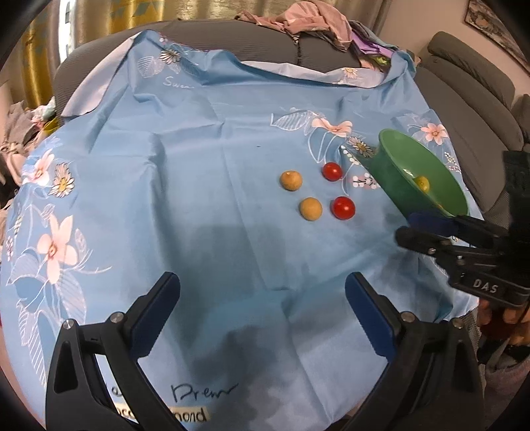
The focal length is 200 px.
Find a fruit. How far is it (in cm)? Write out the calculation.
Position in the image: (344, 207)
Opposite edges: (334, 199), (352, 217)
Size in pixels = √((352 - 334)² + (217 - 199)²) = 25 px
Real size ≈ 3.1 cm
Distance = focal length · real size / size in pixels = 200 · 3.1 / 25 = 24.8 cm
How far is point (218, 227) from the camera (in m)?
0.211
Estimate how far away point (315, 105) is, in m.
0.435
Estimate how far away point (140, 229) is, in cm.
17.7
